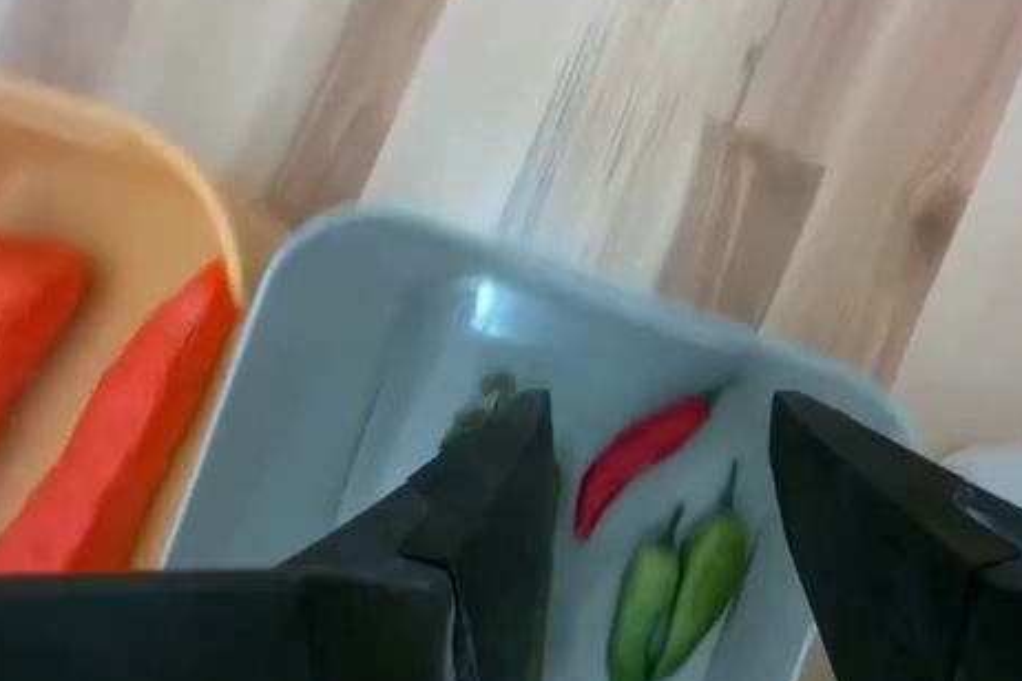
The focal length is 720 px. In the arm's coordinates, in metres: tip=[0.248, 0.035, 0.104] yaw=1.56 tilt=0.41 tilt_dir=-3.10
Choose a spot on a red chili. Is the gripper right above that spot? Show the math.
Red chili: at (660, 432)
Going straight down, the gripper lands at: (638, 388)
Gap right in the image ≈ 0.007 m
Gap up in the image ≈ -0.013 m
Image right, in the arm's axes = (cos(yaw), sin(yaw)) = (cos(1.56), sin(1.56)) = (0.011, 1.000)
Image up, in the arm's axes = (-sin(yaw), cos(yaw)) = (-1.000, 0.011)
Move = gap right × image right + gap up × image up = 0.007 × (0.011, 1.000) + (-0.013) × (-1.000, 0.011) = (0.013, 0.007) m
Goal = tip + move = (0.248, 0.035) + (0.013, 0.007) = (0.261, 0.042) m
Distance to move = √(0.013² + 0.007²) = 0.015 m
Lined up (within 0.02 m)? 0.015 < 0.02, so yes
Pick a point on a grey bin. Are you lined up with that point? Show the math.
Grey bin: at (403, 308)
Going straight down, the gripper lands at: (638, 388)
Gap right in the image ≈ -0.071 m
Gap up in the image ≈ 0.024 m
Image right, in the arm's axes = (cos(yaw), sin(yaw)) = (cos(1.56), sin(1.56)) = (0.011, 1.000)
Image up, in the arm's axes = (-sin(yaw), cos(yaw)) = (-1.000, 0.011)
Move = gap right × image right + gap up × image up = -0.071 × (0.011, 1.000) + 0.024 × (-1.000, 0.011) = (-0.025, -0.071) m
Goal = tip + move = (0.248, 0.035) + (-0.025, -0.071) = (0.223, -0.036) m
Distance to move = √((-0.025)² + (-0.071)²) = 0.075 m
Lined up (within 0.02 m)? 0.075 ≥ 0.02, so no
